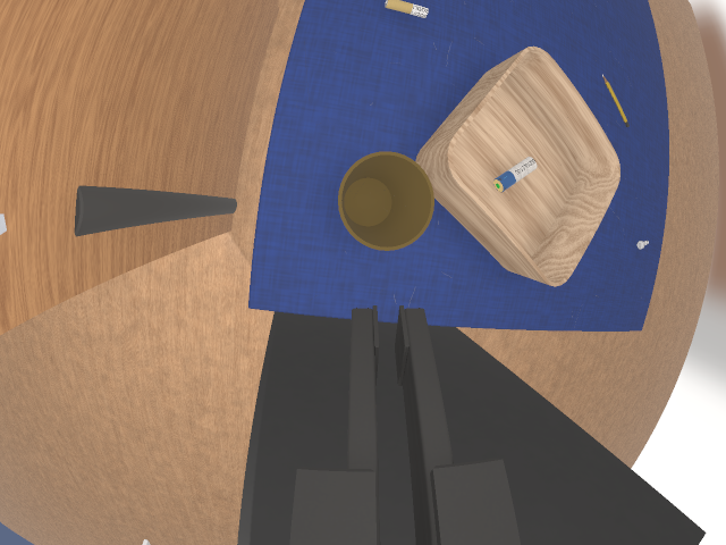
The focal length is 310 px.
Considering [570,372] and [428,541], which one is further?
[570,372]

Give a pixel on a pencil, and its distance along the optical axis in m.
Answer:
(616,102), 0.361 m

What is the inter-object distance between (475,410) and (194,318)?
112.0 cm

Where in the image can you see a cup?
(386,201)

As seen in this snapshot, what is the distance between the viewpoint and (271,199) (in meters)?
0.30

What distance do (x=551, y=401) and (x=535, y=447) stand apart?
1.58m

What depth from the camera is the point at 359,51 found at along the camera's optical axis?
28.6cm

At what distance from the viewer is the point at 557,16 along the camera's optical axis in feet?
1.03

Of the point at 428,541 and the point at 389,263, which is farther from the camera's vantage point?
the point at 389,263

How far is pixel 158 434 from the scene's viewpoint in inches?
49.18

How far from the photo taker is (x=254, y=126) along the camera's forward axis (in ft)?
3.54

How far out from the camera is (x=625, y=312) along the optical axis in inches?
18.18

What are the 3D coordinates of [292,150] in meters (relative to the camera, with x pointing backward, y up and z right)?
(-0.297, 0.125, -0.073)

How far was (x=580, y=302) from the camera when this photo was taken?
1.382 ft

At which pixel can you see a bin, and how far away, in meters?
(506,139), 0.336 meters

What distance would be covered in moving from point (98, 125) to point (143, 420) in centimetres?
159.6

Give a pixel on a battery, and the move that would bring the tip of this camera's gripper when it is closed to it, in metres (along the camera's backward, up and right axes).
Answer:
(514, 174), offset (-0.212, 0.137, 0.171)

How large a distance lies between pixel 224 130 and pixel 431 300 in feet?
2.55

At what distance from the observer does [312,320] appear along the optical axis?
3.819 ft

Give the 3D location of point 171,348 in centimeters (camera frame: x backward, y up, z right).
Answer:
(-118.5, -33.6, -85.3)

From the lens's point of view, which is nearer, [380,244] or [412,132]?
[380,244]
